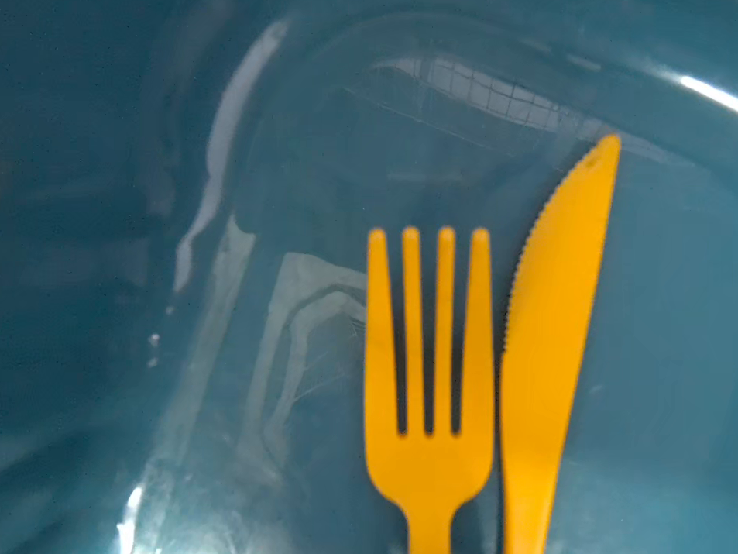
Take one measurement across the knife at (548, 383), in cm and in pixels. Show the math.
True size ≈ 1.3 cm
Endpoints: (501, 374), (575, 389)
Size in pixels = √((575 − 501)² + (389 − 374)²) = 76 px
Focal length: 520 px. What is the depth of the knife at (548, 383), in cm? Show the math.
Depth = focal length × true size ÷ size in pixels = 520 × 1.3 ÷ 76 = 8.9 cm
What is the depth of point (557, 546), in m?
0.098
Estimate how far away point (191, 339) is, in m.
0.089
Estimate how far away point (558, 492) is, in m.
0.096
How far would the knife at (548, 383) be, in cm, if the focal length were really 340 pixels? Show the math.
Depth = focal length × true size ÷ size in pixels = 340 × 1.3 ÷ 76 = 5.8 cm
